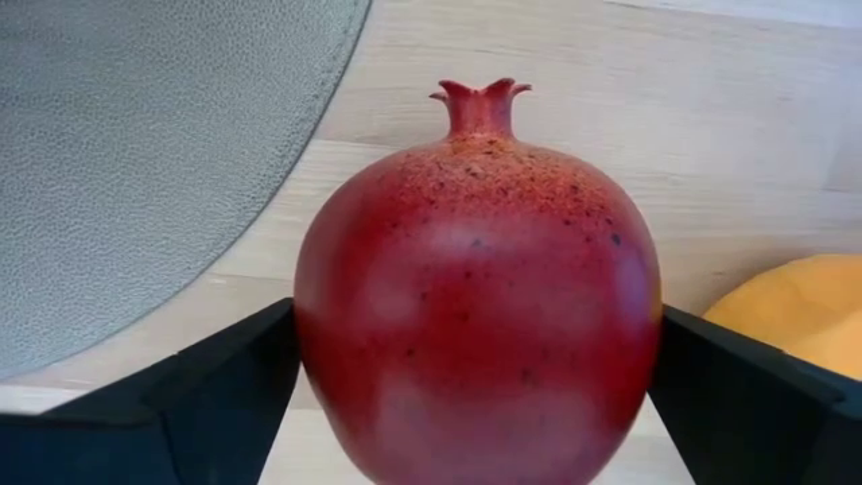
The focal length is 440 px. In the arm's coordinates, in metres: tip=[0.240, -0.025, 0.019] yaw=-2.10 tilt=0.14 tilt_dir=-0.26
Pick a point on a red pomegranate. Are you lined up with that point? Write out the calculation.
Red pomegranate: at (480, 291)
Spot straight below the gripper: (473, 313)
Error right in the picture: about -0.001 m
Error up in the picture: about 0.020 m
Picture right, in the arm's axes = (cos(yaw), sin(yaw)) = (cos(-2.10), sin(-2.10)) = (-0.505, -0.863)
Picture up, in the arm's axes = (-sin(yaw), cos(yaw)) = (0.863, -0.505)
Move = error right * picture right + error up * picture up = -0.001 * (-0.505, -0.863) + 0.020 * (0.863, -0.505) = (0.018, -0.009) m
Goal = tip + move = (0.240, -0.025) + (0.018, -0.009) = (0.258, -0.034) m
Length of the move = sqrt(0.018^2 + (-0.009)^2) = 0.02012 m
Lined up (within 0.02 m)? 0.02012 >= 0.02, so no
